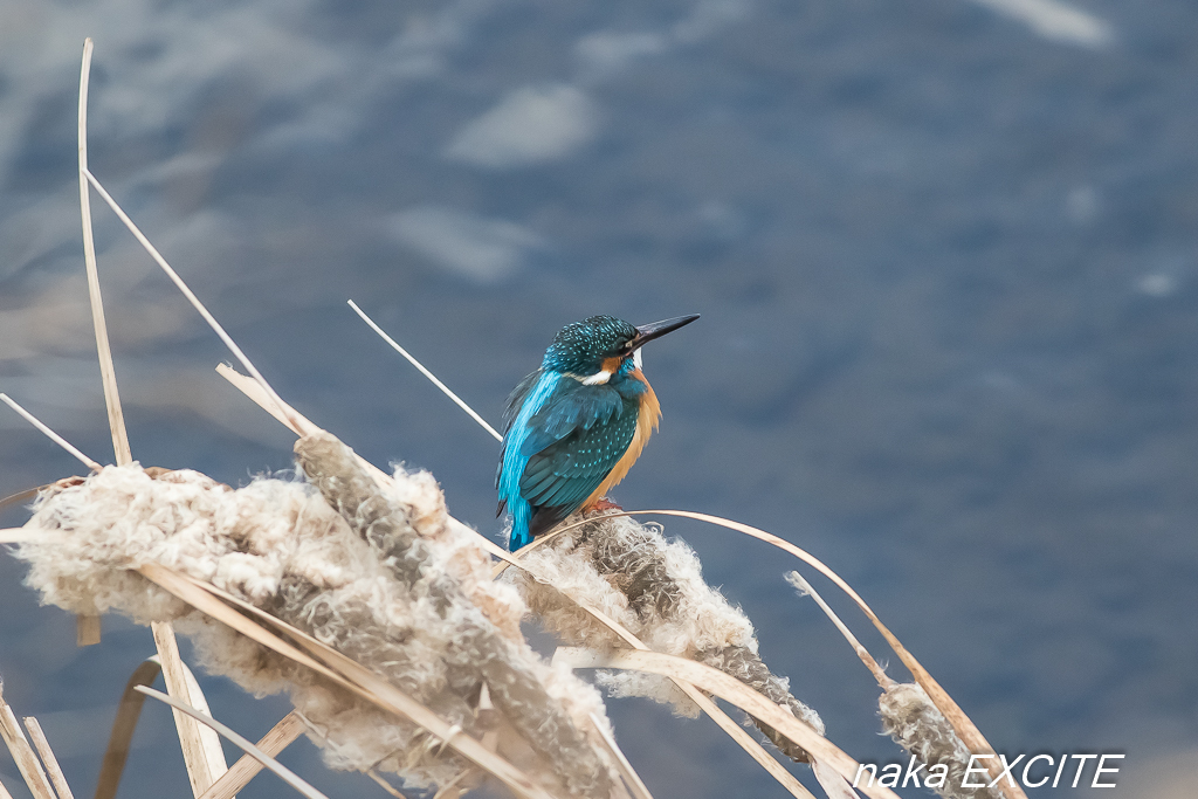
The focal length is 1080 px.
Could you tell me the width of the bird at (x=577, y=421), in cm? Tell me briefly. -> The bird at (x=577, y=421) is approximately 6.9 centimetres in width.
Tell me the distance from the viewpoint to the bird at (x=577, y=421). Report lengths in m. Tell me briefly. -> The range from the camera to the bird at (x=577, y=421) is 0.521 metres.
